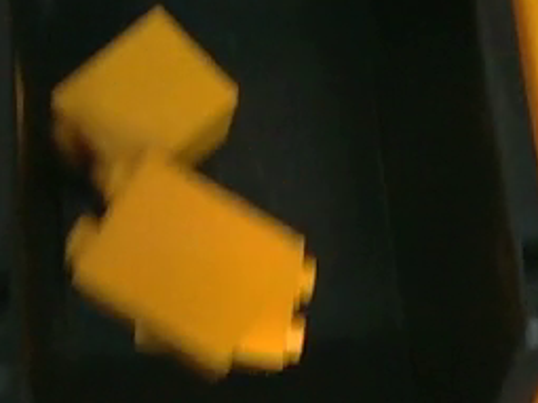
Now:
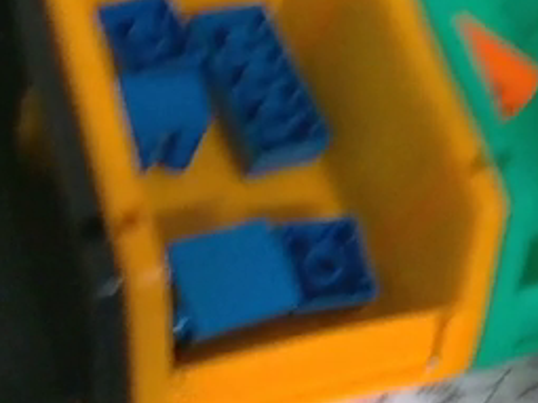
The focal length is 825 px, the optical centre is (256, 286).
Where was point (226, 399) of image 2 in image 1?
out of view
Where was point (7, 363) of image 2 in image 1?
[355, 348]
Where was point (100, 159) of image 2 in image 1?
out of view
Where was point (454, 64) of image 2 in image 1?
out of view
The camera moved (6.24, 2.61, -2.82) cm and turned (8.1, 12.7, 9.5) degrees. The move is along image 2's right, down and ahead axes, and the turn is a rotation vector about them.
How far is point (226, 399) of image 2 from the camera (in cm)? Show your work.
Same point in image 1: out of view, so can't triangulate
Depth by eye ~ 24.7 cm
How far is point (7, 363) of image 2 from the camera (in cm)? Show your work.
Same point in image 1: (355, 348)
Lens distortion: small
Without the rotation = (355, 348) rotated by (-8.1, -12.7, -9.5) degrees = (191, 465)
Parallax in x = 191 - 7 = 184 px
Pixels from centre = 191 - 256 = -65 px
Depth = (focal length * move right - pixels from centre * move ahead) / parallax = (825 * 6.24 - (-65) * (-2.82)) / 184 = (5148 - 183.3) / 184 = 4964.7 / 184 = 27.0 cm
